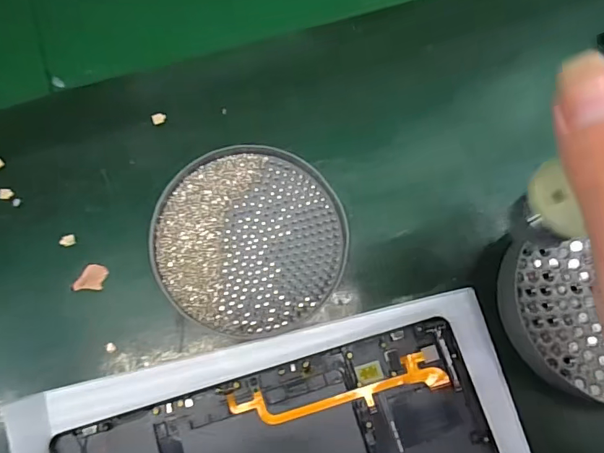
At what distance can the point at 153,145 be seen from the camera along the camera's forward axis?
11.65 inches

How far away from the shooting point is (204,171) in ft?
0.930

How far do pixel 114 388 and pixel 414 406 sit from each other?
17.1cm

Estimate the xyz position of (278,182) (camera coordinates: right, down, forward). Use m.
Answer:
(-0.015, -0.027, 0.290)

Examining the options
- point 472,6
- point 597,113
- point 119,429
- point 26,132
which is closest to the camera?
point 597,113

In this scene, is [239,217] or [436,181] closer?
[239,217]

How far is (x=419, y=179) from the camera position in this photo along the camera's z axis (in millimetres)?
310

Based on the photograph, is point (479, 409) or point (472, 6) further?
point (472, 6)

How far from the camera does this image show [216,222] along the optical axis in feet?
0.912

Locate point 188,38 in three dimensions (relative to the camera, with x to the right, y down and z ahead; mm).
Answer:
(-109, -178, 437)

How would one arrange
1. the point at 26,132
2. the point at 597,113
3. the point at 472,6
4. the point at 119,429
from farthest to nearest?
the point at 472,6
the point at 26,132
the point at 119,429
the point at 597,113

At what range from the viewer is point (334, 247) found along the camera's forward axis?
283 millimetres

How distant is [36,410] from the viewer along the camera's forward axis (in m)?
0.241

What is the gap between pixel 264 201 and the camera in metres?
0.286

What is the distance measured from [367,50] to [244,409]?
0.816 feet

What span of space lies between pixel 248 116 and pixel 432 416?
214mm

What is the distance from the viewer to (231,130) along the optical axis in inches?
11.96

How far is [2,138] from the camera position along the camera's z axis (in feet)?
0.933

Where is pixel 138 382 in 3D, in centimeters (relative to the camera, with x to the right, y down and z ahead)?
(-9.2, 8.8, 25.2)

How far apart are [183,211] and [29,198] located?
10.1 cm

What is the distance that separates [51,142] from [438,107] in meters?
0.257

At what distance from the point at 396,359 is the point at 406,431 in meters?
0.039

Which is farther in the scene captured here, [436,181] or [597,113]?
[436,181]
